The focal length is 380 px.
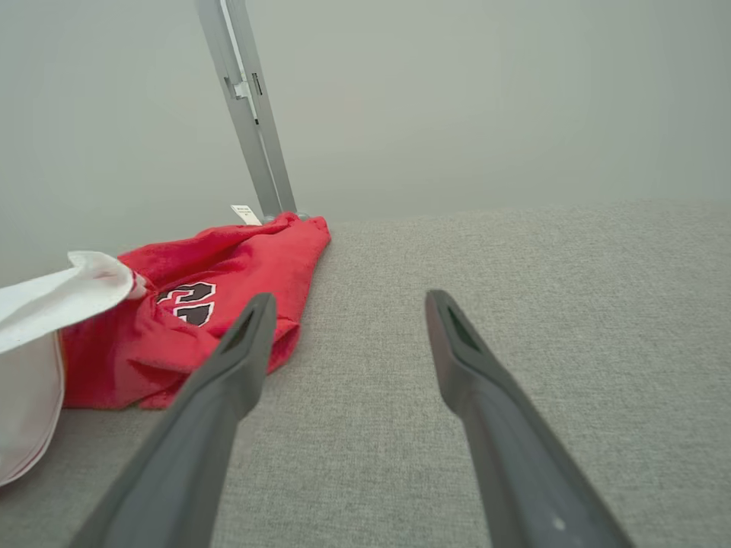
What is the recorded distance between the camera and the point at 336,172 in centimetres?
70.9

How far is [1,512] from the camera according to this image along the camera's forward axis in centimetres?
17.8

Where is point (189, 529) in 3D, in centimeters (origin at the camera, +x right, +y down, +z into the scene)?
(-2.7, 3.9, 5.5)

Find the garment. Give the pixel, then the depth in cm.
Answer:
[215, 304], 26.3 cm

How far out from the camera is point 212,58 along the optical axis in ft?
1.99

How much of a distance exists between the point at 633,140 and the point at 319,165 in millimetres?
537

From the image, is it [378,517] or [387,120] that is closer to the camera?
[378,517]

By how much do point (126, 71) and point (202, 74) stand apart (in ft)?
0.47

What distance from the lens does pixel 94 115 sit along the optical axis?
666 mm

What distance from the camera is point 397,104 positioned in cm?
63.5

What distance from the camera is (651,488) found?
6.44 inches

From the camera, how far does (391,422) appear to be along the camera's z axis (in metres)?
0.20

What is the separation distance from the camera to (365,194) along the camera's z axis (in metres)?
0.73

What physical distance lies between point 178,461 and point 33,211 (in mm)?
1050

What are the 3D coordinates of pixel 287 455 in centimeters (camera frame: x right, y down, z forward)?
(-4.0, 9.3, 19.0)

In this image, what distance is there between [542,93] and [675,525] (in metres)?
0.63

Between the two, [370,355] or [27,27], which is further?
[27,27]

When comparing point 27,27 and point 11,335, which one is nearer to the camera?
point 11,335
